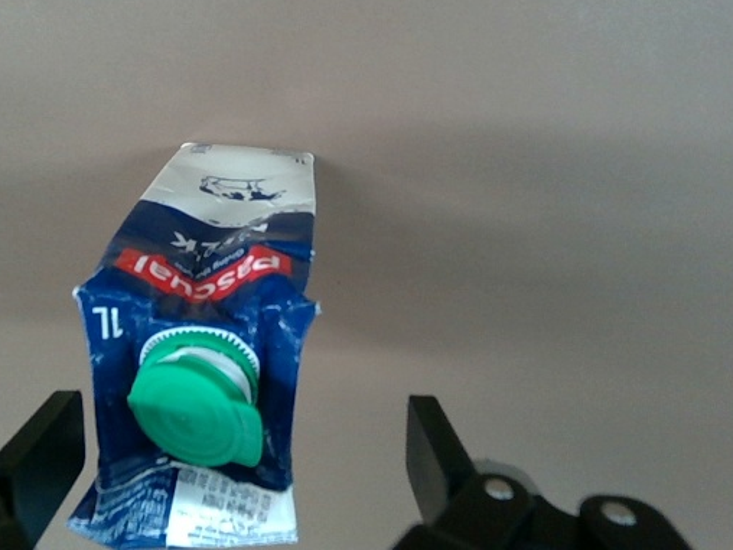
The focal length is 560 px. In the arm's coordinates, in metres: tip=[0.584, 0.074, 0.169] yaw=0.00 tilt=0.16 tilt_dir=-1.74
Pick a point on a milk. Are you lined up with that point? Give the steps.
Milk: at (207, 347)
Going straight down, the gripper lands at: (251, 409)
Gap right in the image ≈ -0.009 m
Gap up in the image ≈ 0.029 m
Image right, in the arm's axes = (cos(yaw), sin(yaw)) = (cos(0.00), sin(0.00)) = (1.000, 0.000)
Image up, in the arm's axes = (-sin(yaw), cos(yaw)) = (0.000, 1.000)
Move = gap right · image right + gap up · image up = -0.009 · (1.000, 0.000) + 0.029 · (0.000, 1.000) = (-0.009, 0.029) m
Goal = tip + move = (0.584, 0.074) + (-0.009, 0.029) = (0.575, 0.103) m
Length of the move = √((-0.009)² + 0.029²) = 0.030 m
Lined up (within 0.02 m)? 0.030 ≥ 0.02, so no
